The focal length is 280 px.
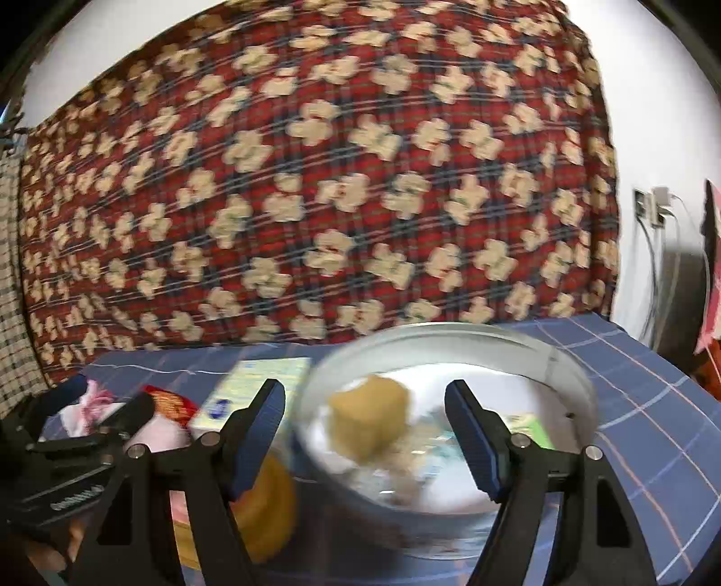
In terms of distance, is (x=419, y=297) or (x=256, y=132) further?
(x=419, y=297)

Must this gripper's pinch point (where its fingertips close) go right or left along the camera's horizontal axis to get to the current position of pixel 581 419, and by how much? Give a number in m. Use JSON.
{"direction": "right", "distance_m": 0.201}

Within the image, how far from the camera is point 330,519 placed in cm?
16.4

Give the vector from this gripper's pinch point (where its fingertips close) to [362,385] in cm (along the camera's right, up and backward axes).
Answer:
(-0.2, -2.5, -9.2)

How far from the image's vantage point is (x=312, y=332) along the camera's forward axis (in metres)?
0.47

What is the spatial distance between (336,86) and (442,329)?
39.2 centimetres

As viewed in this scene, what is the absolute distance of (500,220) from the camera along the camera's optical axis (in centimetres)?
41.3

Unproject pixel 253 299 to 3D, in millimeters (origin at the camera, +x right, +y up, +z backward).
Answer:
(-184, 18, -438)

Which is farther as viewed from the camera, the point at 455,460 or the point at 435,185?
the point at 435,185

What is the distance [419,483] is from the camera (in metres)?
0.16

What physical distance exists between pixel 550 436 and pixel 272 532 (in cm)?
24.7

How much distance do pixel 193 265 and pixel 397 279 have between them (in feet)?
1.14

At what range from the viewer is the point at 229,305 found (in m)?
0.44

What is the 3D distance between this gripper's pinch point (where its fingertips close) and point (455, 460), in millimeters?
117

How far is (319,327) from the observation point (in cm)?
47.1

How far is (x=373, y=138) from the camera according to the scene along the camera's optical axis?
0.36m

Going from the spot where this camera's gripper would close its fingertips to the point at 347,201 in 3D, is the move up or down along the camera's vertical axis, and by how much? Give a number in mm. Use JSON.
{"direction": "up", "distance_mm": 200}

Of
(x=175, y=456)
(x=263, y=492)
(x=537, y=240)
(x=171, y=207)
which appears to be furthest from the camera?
(x=537, y=240)

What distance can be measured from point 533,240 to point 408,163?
0.26 m

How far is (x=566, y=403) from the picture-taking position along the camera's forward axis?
0.730 ft

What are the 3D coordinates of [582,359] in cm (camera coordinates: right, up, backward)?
(33.3, -7.4, -32.0)

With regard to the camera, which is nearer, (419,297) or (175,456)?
(175,456)

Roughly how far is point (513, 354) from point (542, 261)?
0.25 metres

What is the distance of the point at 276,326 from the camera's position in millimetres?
462

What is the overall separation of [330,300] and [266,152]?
262 millimetres

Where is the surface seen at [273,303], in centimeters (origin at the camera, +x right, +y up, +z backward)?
(-15.0, 1.2, -44.4)

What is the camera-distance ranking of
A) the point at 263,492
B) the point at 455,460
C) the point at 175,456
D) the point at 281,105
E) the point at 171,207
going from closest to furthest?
the point at 175,456
the point at 263,492
the point at 455,460
the point at 281,105
the point at 171,207
